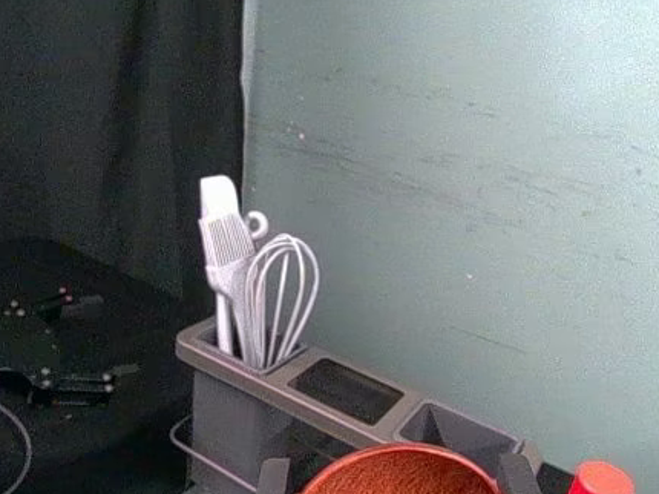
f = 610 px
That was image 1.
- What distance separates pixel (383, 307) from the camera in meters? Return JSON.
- {"answer_m": 0.986}
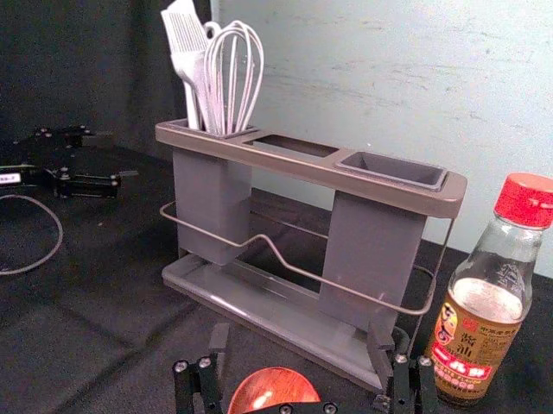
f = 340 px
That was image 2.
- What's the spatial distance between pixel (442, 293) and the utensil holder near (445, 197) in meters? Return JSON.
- {"answer_m": 0.233}
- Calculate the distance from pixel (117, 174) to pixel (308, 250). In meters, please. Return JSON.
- {"answer_m": 0.240}
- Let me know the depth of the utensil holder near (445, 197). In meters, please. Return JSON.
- {"answer_m": 0.184}
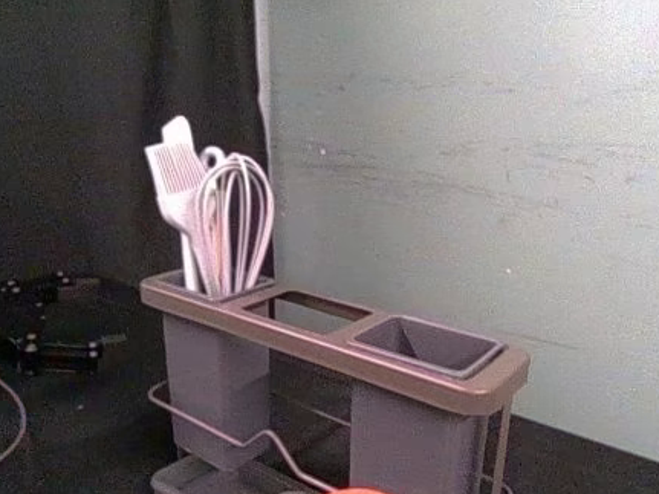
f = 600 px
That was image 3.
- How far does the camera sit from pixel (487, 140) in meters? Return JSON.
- {"answer_m": 0.815}
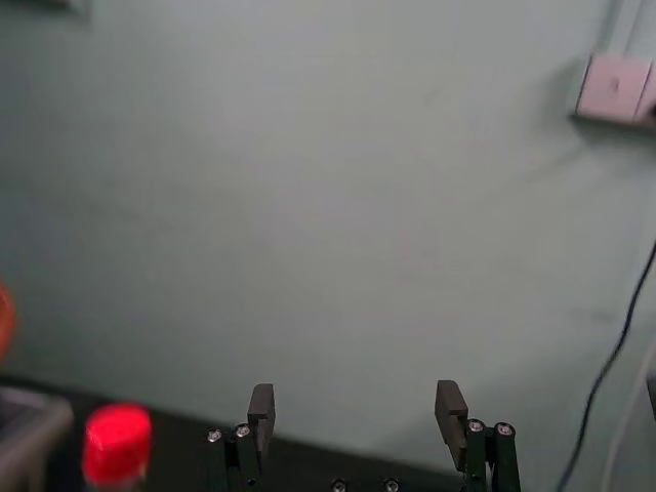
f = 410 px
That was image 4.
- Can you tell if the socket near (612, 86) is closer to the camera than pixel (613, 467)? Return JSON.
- {"answer": true}
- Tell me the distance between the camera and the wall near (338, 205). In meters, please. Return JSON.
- {"answer_m": 0.703}
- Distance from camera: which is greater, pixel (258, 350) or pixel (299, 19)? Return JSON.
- {"answer": "pixel (258, 350)"}
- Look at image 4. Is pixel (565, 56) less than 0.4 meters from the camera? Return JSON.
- {"answer": false}
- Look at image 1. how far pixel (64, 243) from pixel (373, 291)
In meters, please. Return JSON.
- {"answer_m": 0.490}
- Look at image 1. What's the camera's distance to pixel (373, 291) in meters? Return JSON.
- {"answer_m": 0.988}
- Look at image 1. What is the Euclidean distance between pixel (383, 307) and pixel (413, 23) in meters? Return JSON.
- {"answer_m": 0.436}
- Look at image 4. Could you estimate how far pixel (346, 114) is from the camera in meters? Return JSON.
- {"answer_m": 0.668}
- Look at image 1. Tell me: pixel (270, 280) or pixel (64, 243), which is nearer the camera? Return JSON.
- {"answer": "pixel (64, 243)"}
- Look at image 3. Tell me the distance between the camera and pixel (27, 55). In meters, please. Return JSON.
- {"answer_m": 0.828}
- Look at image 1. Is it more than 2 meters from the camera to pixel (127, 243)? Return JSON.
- {"answer": false}
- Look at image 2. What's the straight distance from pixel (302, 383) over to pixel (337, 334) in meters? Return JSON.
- {"answer_m": 0.078}
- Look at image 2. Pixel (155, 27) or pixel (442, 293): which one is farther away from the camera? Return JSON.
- {"answer": "pixel (155, 27)"}
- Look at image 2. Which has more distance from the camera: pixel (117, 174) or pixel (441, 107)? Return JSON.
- {"answer": "pixel (441, 107)"}
